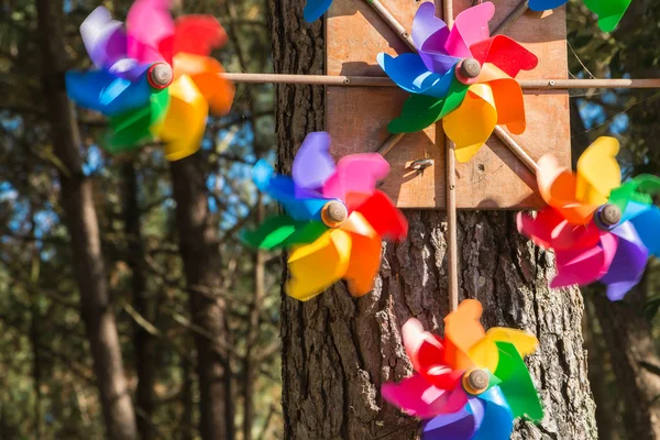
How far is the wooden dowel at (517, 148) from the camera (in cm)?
224.6
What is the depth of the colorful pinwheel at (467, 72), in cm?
216.9
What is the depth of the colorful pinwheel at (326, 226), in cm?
213.3
